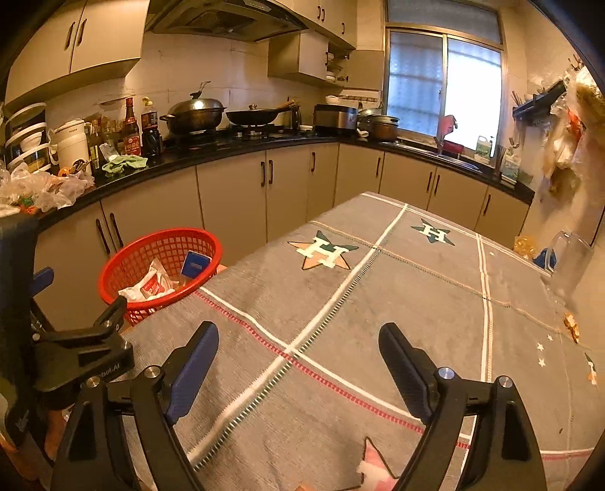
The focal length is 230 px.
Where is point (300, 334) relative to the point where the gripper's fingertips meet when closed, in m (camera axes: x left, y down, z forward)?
(-0.001, 0.036, 0.094)

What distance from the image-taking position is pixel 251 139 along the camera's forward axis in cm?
103.3

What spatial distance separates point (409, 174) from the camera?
1.321 m

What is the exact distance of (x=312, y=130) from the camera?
62.50 inches

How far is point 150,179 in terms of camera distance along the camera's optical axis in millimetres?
639

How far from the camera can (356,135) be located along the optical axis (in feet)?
5.436

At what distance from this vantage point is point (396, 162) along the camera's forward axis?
52.90 inches

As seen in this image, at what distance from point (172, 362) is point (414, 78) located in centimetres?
242.4

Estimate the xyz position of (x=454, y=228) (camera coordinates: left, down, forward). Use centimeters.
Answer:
(-38.2, -8.0, 46.8)

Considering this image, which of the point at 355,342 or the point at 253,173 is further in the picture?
the point at 253,173

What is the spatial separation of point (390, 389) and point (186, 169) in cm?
88.0

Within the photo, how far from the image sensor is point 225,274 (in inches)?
11.26

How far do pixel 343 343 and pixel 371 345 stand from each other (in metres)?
0.029

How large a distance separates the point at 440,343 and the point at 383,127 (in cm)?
183.7

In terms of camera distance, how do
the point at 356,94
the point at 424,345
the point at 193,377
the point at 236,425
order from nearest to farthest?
the point at 193,377
the point at 236,425
the point at 424,345
the point at 356,94

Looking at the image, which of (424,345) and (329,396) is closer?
(329,396)

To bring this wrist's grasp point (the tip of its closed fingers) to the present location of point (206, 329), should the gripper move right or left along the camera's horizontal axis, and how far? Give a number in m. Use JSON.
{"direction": "left", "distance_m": 0.045}

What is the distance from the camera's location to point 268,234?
1307 millimetres

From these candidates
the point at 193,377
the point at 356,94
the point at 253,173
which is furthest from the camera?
the point at 356,94

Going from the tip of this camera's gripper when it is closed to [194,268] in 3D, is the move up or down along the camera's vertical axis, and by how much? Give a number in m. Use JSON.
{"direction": "up", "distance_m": 0.026}

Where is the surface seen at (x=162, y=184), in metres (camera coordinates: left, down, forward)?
(0.478, -0.269, 0.686)

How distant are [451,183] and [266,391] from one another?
60.11 inches

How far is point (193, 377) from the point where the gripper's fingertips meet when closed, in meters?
0.067

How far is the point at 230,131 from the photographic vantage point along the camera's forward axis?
3.962 feet

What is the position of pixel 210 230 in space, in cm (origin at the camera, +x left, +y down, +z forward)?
(38.2, -13.4, 95.3)

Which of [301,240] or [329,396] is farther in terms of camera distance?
[301,240]

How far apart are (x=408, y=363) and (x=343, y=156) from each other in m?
1.700
